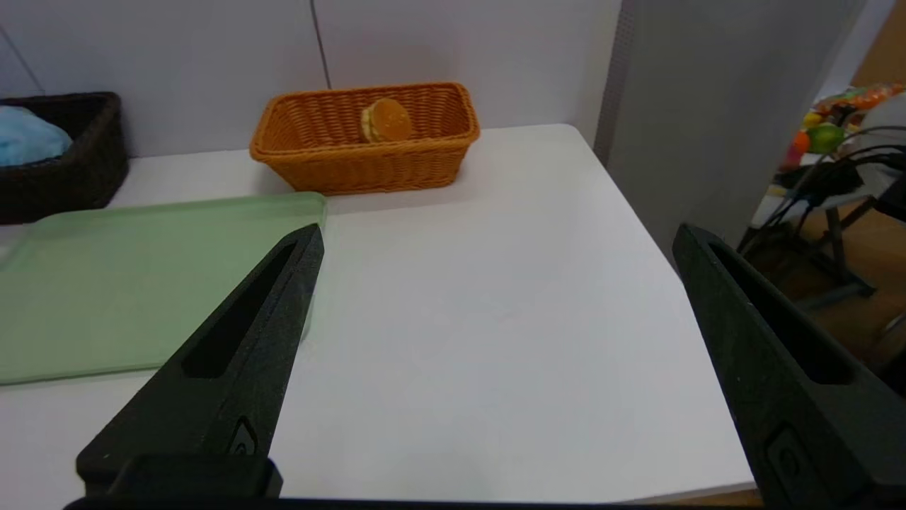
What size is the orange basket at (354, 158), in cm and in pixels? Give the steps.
Physical span ≈ 28.7 cm
Opposite edges: (249, 148), (479, 132)
Span in the image = sqrt((479 - 249)^2 + (148 - 132)^2) = 231 px
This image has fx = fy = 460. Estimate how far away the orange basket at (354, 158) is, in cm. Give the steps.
Depth = focal length * physical span / span in the image = 460 * 28.7 / 231 = 57.2 cm
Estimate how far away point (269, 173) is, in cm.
69.0
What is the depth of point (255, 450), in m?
0.08
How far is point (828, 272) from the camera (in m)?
1.49
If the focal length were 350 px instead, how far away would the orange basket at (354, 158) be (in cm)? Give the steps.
Depth = focal length * physical span / span in the image = 350 * 28.7 / 231 = 43.5 cm
